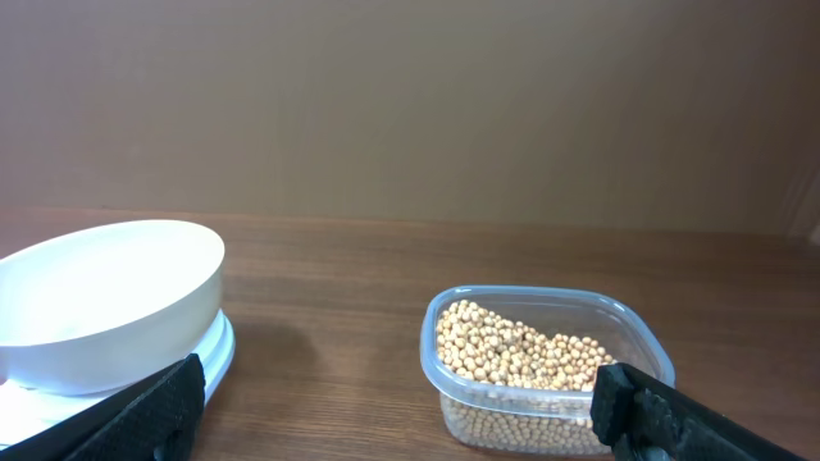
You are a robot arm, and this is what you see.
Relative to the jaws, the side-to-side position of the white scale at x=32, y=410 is 249 mm to the left.
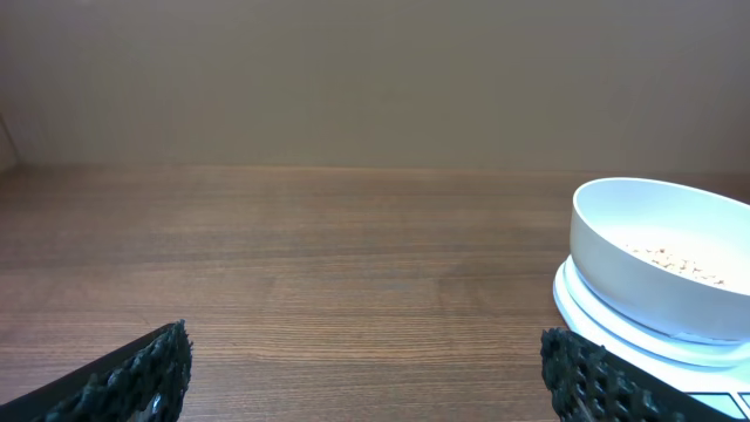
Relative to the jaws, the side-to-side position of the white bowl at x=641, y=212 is 255 mm to the right.
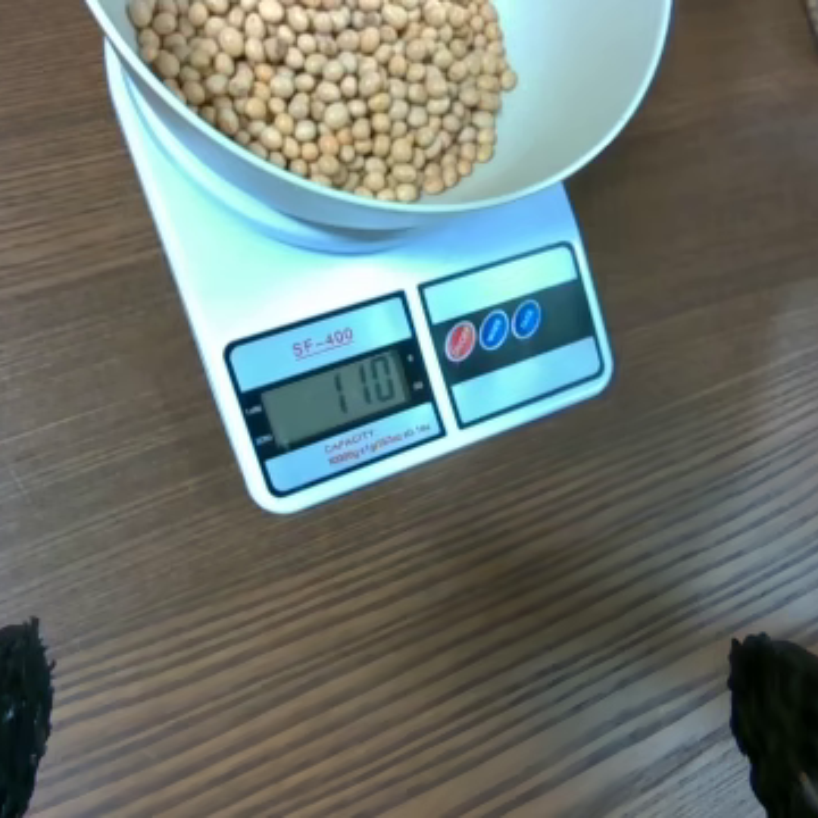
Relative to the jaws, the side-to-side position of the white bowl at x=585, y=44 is 56 mm to the right.
